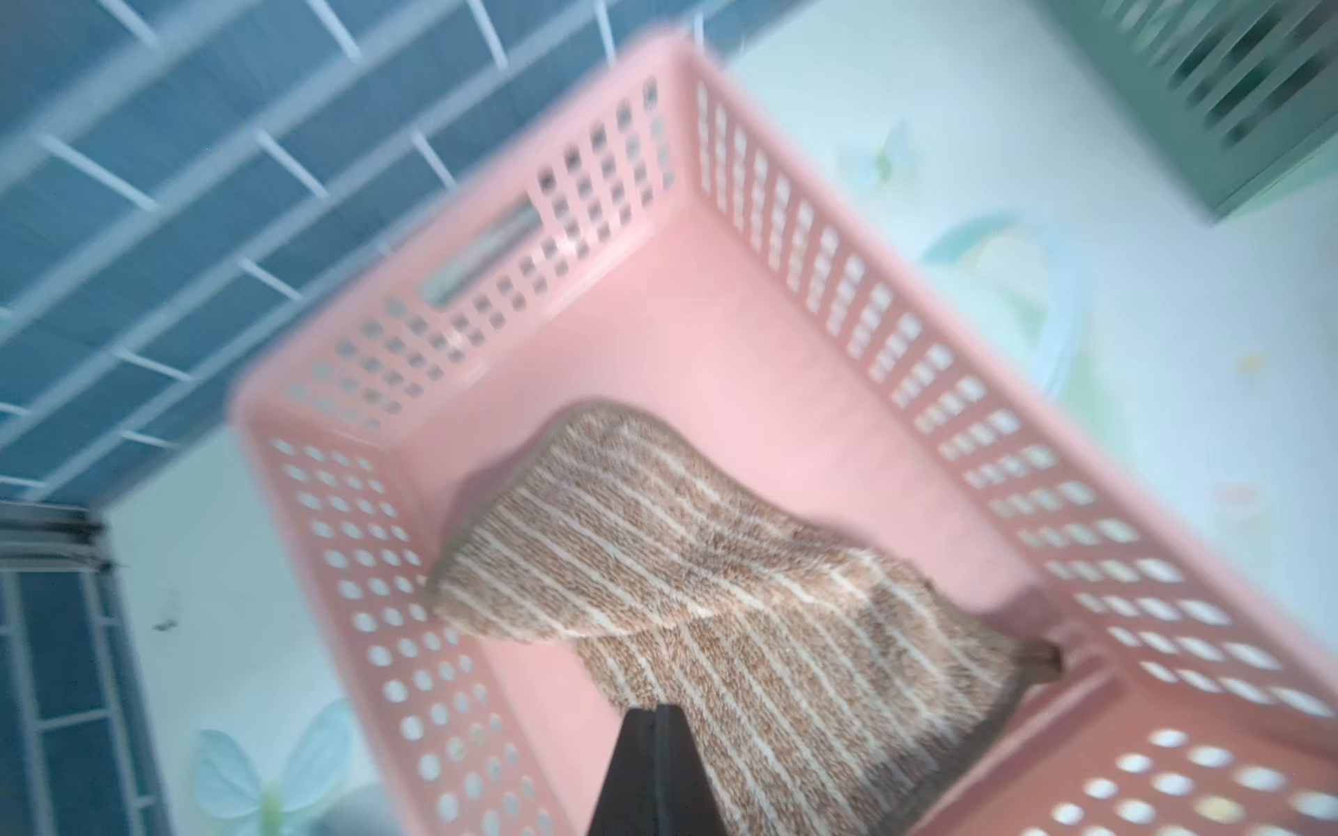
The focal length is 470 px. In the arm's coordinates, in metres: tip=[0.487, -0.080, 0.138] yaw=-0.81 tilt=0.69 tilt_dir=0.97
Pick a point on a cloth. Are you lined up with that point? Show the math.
Cloth: pixel (847, 692)
Where the gripper would land if lowered vertically: (705, 611)
Error right in the image: about 0.059 m
Error up in the image: about -0.029 m
Image right, in the arm's axes = (cos(yaw), sin(yaw)) = (cos(-0.81), sin(-0.81)) = (0.689, -0.724)
Image up, in the arm's axes = (-sin(yaw), cos(yaw)) = (0.724, 0.689)
Move = error right * image right + error up * image up = 0.059 * (0.689, -0.724) + (-0.029) * (0.724, 0.689) = (0.020, -0.063) m
New position = tip + move = (0.487, -0.080) + (0.020, -0.063) = (0.507, -0.143) m
Distance to move = sqrt(0.020^2 + (-0.063)^2) = 0.066 m
Lined up (within 0.02 m)? 0.066 >= 0.02, so no
